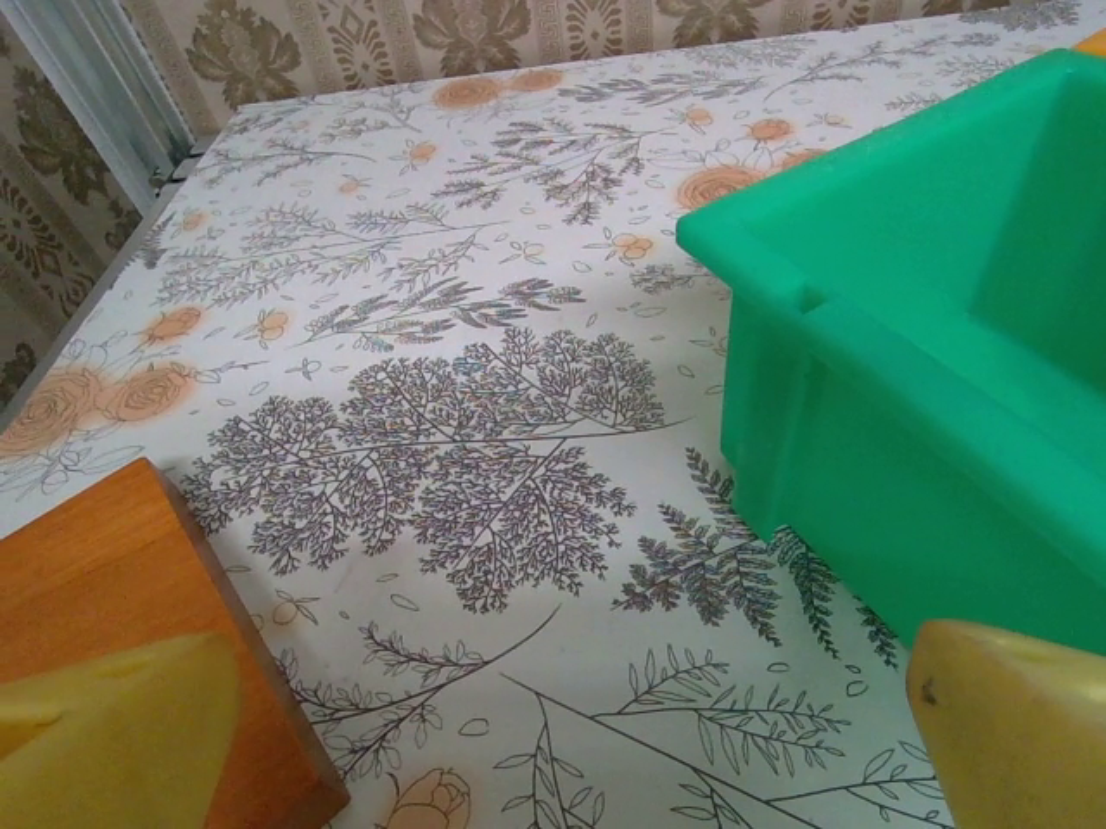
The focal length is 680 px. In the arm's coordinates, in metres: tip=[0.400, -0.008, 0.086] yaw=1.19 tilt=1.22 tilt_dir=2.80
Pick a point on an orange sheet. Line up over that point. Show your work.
Orange sheet: at (104, 605)
Going straight down, the gripper lands at: (610, 797)
Offset right in the image ≈ -0.125 m
Offset up in the image ≈ 0.044 m
Image right, in the arm's axes = (cos(yaw), sin(yaw)) = (cos(1.19), sin(1.19)) = (0.372, 0.928)
Image up, in the arm's axes = (-sin(yaw), cos(yaw)) = (-0.928, 0.372)
Move = offset right × image right + offset up × image up = -0.125 × (0.372, 0.928) + 0.044 × (-0.928, 0.372) = (-0.087, -0.100) m
Goal = tip + move = (0.400, -0.008) + (-0.087, -0.100) = (0.313, -0.108) m
Distance to move = √((-0.087)² + (-0.100)²) = 0.133 m
Already lined up (within 0.02 m)? 0.133 ≥ 0.02, so no
